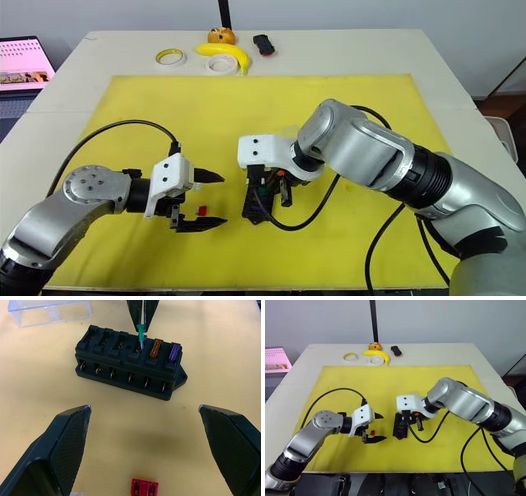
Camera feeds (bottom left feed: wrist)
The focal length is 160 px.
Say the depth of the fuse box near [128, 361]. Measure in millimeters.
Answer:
132 millimeters
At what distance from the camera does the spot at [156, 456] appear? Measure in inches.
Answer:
4.7 inches
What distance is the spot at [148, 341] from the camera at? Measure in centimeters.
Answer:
13.9 centimeters
